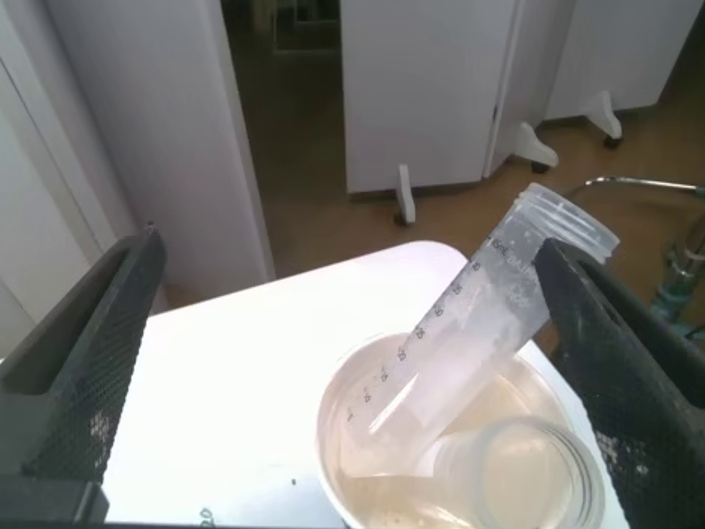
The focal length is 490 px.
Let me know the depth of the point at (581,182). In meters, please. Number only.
1.479

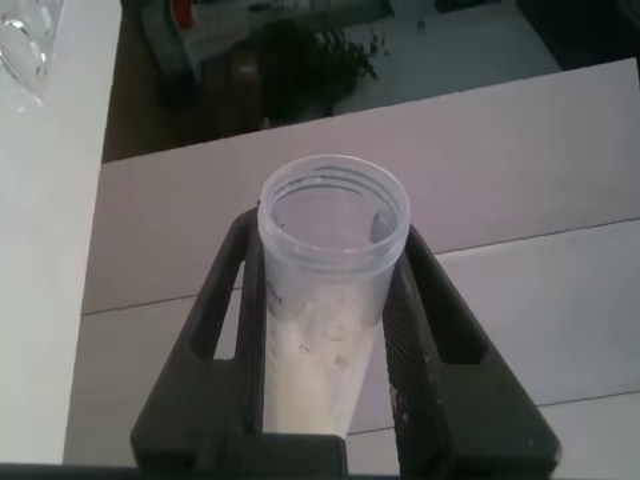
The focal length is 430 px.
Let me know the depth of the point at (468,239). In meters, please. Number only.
1.223

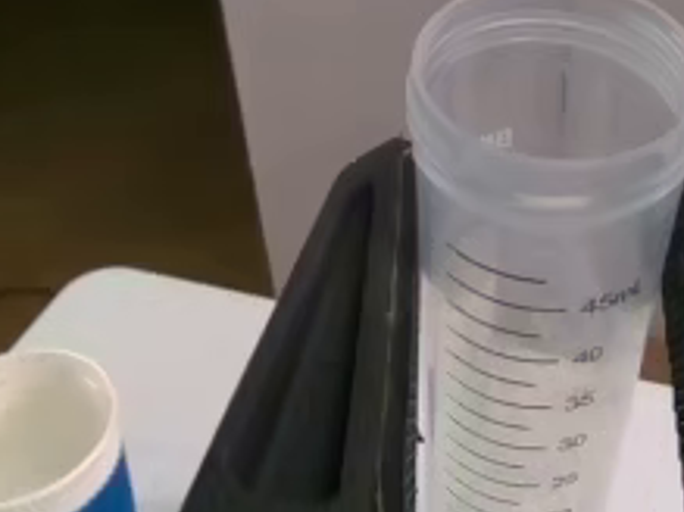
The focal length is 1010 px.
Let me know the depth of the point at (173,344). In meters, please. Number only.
0.554

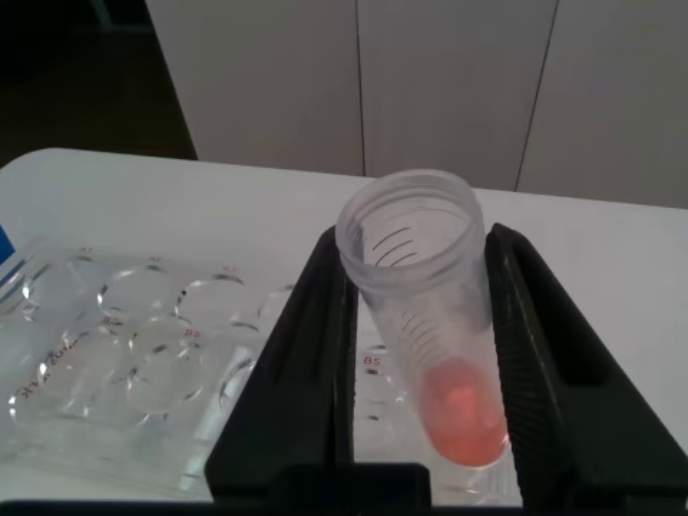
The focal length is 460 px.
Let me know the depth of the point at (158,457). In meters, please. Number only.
0.218

